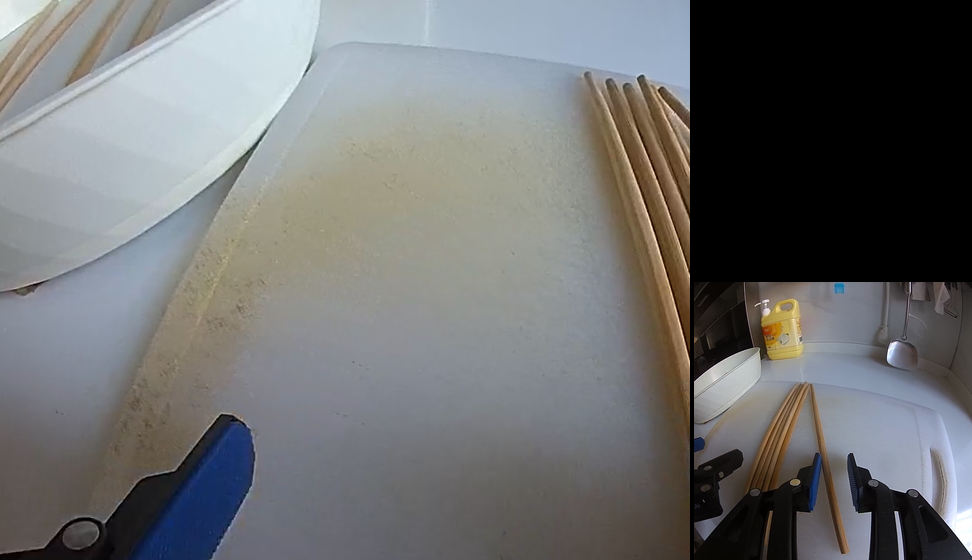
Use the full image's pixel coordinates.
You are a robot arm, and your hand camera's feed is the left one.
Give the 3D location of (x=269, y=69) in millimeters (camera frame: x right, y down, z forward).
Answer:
(-31, -77, 194)

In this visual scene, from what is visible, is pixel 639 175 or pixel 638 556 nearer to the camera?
pixel 638 556

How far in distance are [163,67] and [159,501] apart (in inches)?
4.72

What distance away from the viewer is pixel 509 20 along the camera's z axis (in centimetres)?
26.6

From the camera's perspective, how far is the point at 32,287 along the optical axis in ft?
0.66

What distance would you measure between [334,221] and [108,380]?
94 mm

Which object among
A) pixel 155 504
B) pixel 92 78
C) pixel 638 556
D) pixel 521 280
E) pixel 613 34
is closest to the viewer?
pixel 155 504

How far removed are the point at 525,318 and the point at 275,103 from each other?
131 millimetres

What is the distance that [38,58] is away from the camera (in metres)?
0.27

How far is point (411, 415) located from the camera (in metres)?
0.14

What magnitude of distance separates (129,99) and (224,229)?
0.188 feet

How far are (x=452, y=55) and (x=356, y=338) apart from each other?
5.90 inches

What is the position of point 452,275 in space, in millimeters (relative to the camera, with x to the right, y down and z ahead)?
(32, -1, 163)

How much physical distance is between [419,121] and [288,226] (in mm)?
69

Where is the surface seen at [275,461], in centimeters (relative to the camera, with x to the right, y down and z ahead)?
(-2.0, 4.7, 13.8)

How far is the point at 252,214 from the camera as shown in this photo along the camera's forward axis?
0.19m

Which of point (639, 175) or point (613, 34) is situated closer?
point (639, 175)

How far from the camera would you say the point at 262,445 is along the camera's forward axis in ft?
0.46

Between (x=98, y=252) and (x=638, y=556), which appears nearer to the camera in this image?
(x=638, y=556)

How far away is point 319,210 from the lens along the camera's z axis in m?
0.19

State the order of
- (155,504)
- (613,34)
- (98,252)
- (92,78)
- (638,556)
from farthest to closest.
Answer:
1. (613,34)
2. (98,252)
3. (92,78)
4. (638,556)
5. (155,504)

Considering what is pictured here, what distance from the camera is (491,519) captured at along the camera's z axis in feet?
0.39

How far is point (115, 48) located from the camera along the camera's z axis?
25.9 cm
